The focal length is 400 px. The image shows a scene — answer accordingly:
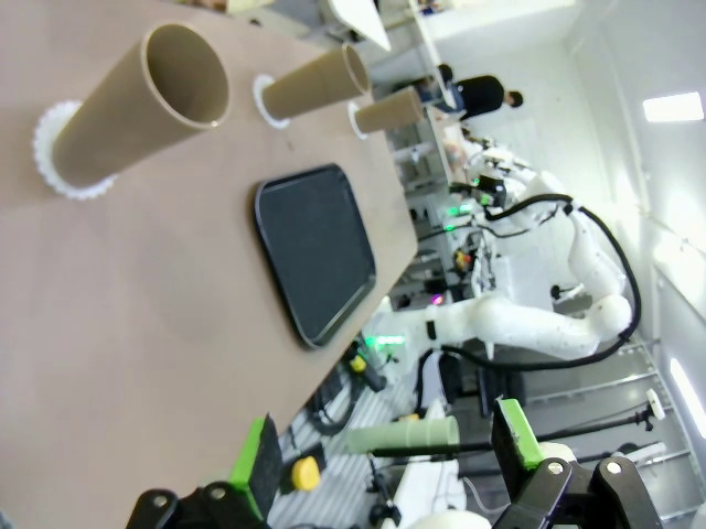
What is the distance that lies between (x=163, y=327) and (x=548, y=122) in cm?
487.7

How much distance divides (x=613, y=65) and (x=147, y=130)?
441.0 cm

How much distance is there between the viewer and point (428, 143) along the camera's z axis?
2.46 metres

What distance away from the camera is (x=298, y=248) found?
60.5cm

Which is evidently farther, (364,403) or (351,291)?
(364,403)

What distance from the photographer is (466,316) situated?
1.01 meters

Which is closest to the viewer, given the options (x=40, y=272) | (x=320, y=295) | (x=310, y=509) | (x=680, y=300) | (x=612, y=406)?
(x=40, y=272)

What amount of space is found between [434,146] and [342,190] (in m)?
1.86

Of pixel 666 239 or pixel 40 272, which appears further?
pixel 666 239

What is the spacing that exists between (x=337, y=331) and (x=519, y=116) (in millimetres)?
4519

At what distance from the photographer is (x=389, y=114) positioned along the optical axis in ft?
2.94

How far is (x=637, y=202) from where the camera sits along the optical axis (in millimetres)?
3458

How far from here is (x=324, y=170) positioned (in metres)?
0.72

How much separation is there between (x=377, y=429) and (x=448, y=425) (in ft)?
0.55

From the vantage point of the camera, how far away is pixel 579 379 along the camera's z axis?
11.662ft

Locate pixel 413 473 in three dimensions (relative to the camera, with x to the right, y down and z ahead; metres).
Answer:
(0.179, 0.601, 1.078)

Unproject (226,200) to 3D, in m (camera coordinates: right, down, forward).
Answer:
(-0.157, -0.088, 0.481)

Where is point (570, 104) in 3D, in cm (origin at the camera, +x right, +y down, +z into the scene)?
(259.9, -198.4, 400.1)

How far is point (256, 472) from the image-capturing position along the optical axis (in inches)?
3.94

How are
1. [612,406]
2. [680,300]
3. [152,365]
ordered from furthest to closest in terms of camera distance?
[612,406], [680,300], [152,365]

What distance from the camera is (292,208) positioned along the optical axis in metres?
0.61

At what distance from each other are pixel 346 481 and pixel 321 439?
0.15 metres

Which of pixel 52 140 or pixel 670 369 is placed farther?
pixel 670 369
